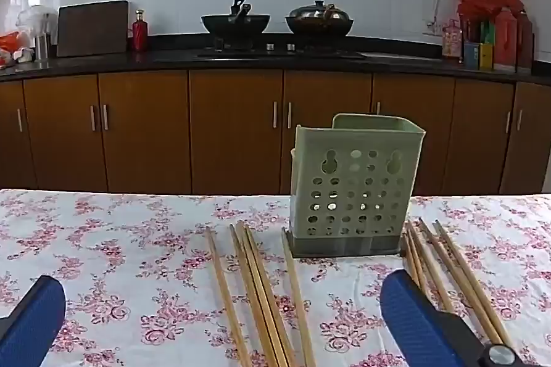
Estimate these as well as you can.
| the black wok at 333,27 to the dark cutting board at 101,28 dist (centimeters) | 119.3 |
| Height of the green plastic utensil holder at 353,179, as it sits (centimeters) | 13.8 |
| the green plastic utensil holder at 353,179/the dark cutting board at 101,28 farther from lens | dark cutting board |
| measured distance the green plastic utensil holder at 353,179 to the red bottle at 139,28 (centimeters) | 176.9 |
